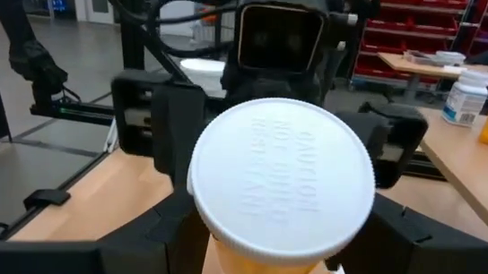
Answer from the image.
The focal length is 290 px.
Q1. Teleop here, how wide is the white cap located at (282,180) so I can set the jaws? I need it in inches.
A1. 1.6 in.

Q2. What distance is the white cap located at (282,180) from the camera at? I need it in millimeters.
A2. 66 mm.

